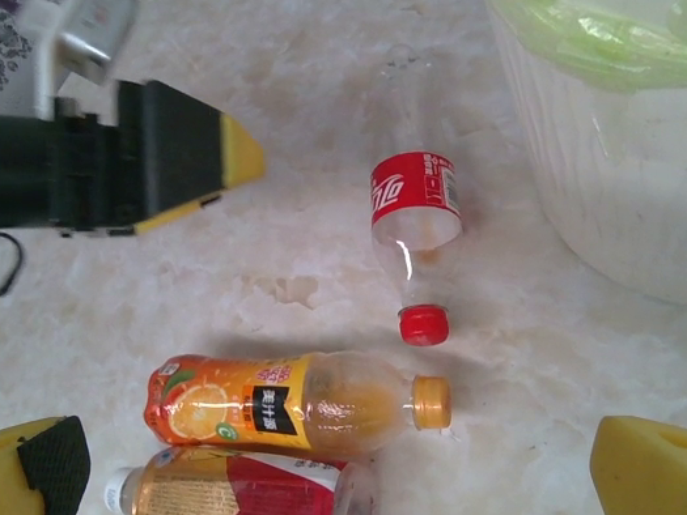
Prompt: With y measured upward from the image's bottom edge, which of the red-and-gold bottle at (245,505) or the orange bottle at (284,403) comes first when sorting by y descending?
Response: The orange bottle.

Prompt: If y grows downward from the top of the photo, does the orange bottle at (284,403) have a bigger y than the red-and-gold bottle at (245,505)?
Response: No.

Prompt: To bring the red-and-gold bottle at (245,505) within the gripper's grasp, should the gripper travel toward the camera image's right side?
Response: No.

